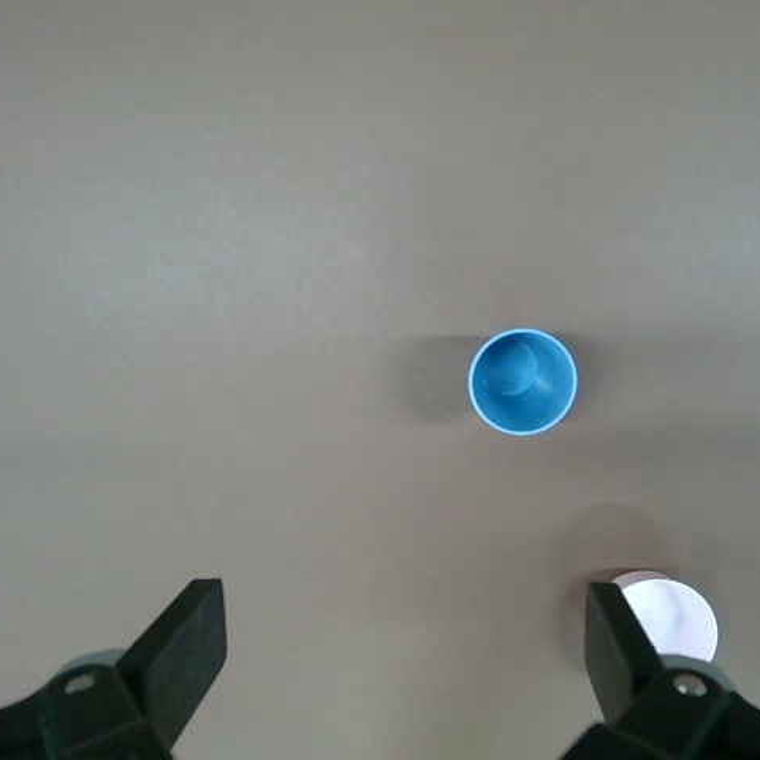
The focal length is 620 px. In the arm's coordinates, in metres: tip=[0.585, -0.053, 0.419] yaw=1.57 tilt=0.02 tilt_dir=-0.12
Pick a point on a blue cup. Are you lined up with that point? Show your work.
Blue cup: pixel (524, 379)
Going straight down, the gripper lands at: (434, 405)
Offset right in the image ≈ 0.086 m
Offset up in the image ≈ 0.024 m
Image right, in the arm's axes = (cos(yaw), sin(yaw)) = (cos(1.57), sin(1.57)) = (0.001, 1.000)
Image up, in the arm's axes = (-sin(yaw), cos(yaw)) = (-1.000, 0.001)
Move = offset right × image right + offset up × image up = 0.086 × (0.001, 1.000) + 0.024 × (-1.000, 0.001) = (-0.024, 0.086) m
New position = tip + move = (0.585, -0.053) + (-0.024, 0.086) = (0.561, 0.033) m
Length of the move = √((-0.024)² + 0.086²) = 0.089 m
Lined up (within 0.02 m)? 0.089 ≥ 0.02, so no
